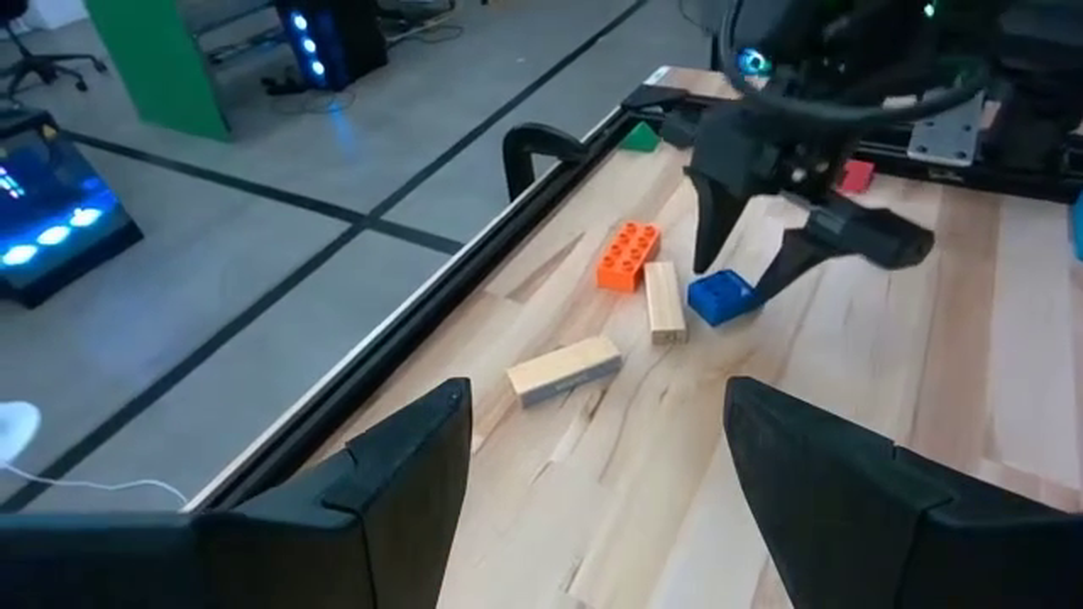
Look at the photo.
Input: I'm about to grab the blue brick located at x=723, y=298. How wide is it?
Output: 0.044m
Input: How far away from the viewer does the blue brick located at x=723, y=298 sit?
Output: 0.394m
